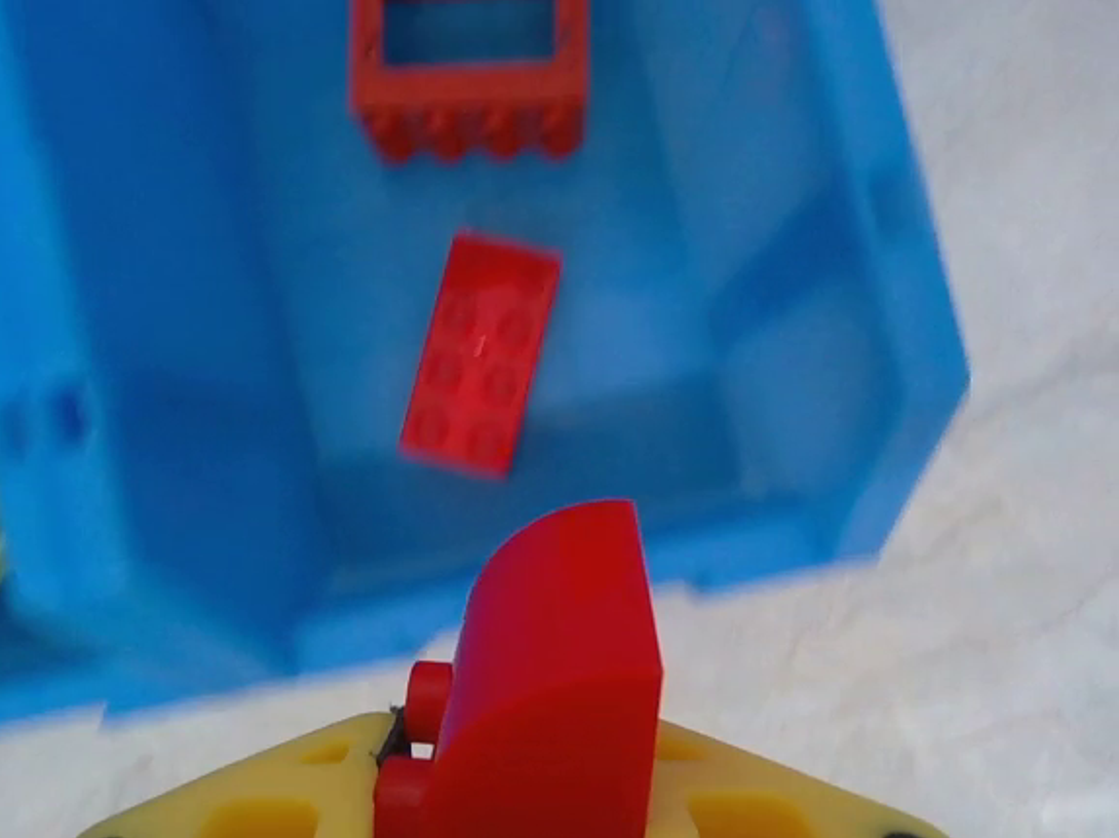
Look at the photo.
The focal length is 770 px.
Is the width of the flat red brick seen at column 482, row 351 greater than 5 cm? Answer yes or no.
No.
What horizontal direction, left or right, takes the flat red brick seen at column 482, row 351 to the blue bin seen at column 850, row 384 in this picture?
Right.
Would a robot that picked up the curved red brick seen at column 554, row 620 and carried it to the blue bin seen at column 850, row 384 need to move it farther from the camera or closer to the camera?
Farther.
